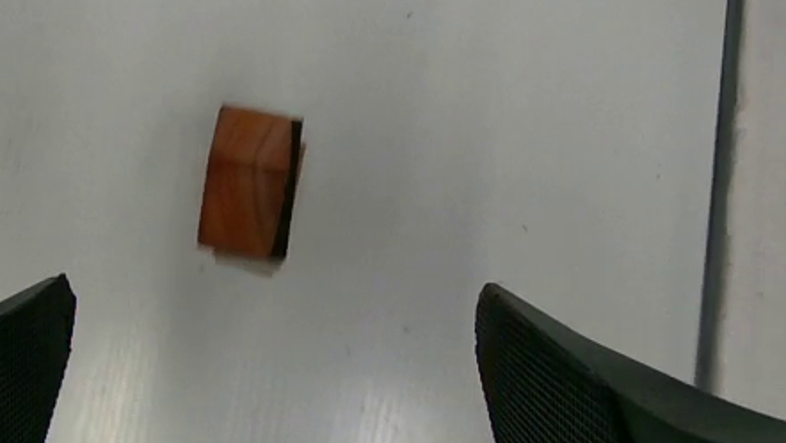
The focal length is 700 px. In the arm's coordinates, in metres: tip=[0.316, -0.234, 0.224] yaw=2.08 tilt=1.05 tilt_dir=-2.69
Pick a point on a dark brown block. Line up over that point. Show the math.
Dark brown block: pixel (255, 152)
Going straight down, the gripper lands at: (244, 311)
Gap right in the picture ≈ 0.000 m
Gap up in the picture ≈ 0.058 m
Picture right, in the arm's axes = (cos(yaw), sin(yaw)) = (cos(2.08), sin(2.08)) = (-0.487, 0.873)
Picture up, in the arm's axes = (-sin(yaw), cos(yaw)) = (-0.873, -0.487)
Move = gap right * picture right + gap up * picture up = 0.000 * (-0.487, 0.873) + 0.058 * (-0.873, -0.487) = (-0.051, -0.028) m
Target = tip + move = (0.316, -0.234) + (-0.051, -0.028) = (0.265, -0.262) m
Length of the move = sqrt((-0.051)^2 + (-0.028)^2) = 0.058 m
Lined up before moving (within 0.02 m)? 0.058 >= 0.02, so no
